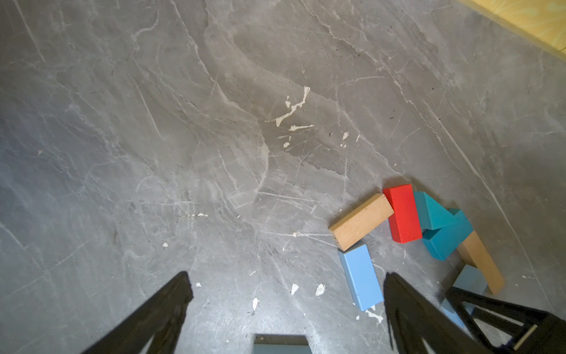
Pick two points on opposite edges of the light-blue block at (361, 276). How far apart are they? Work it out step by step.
True span ≈ 3.1 cm
Opposite edges: (347, 281), (375, 272)
Apparent span = √((375 - 347)² + (281 - 272)²) = 29 px
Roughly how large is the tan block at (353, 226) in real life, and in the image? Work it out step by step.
True span ≈ 7.6 cm
Opposite edges: (335, 240), (388, 201)
Apparent span = √((388 - 335)² + (240 - 201)²) = 66 px
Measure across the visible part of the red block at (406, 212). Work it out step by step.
True span ≈ 3.3 cm
Opposite edges: (389, 216), (417, 211)
Apparent span = √((417 - 389)² + (216 - 211)²) = 28 px
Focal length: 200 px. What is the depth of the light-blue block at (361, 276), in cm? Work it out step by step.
Depth = focal length · true span / apparent span = 200 · 3.1 / 29 = 21.4 cm
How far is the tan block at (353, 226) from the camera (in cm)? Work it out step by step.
Depth = focal length · true span / apparent span = 200 · 7.6 / 66 = 23.0 cm
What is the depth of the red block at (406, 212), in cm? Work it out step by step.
Depth = focal length · true span / apparent span = 200 · 3.3 / 28 = 23.6 cm
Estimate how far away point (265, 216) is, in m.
0.215
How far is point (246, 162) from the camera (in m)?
0.217
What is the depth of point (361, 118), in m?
0.248
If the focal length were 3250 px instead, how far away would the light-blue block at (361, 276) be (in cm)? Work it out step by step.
Depth = focal length · true span / apparent span = 3250 · 3.1 / 29 = 347.4 cm
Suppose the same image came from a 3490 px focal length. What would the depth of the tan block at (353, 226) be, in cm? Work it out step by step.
Depth = focal length · true span / apparent span = 3490 · 7.6 / 66 = 401.9 cm
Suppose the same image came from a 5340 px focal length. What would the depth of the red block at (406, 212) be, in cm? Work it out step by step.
Depth = focal length · true span / apparent span = 5340 · 3.3 / 28 = 629.4 cm
